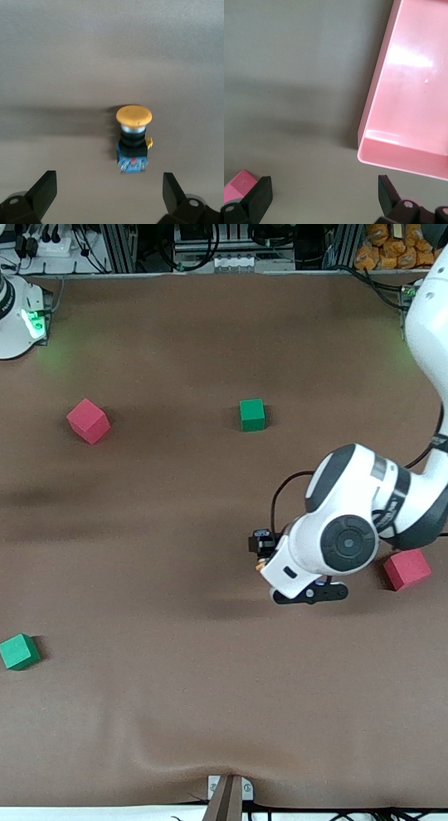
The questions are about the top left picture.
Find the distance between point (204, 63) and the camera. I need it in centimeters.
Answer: 19.7
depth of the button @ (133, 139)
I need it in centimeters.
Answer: 20.4
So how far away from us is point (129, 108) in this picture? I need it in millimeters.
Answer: 208
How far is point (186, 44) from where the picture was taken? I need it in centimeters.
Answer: 18.8
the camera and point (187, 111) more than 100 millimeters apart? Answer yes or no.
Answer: Yes
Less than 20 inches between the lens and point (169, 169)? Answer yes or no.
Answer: Yes
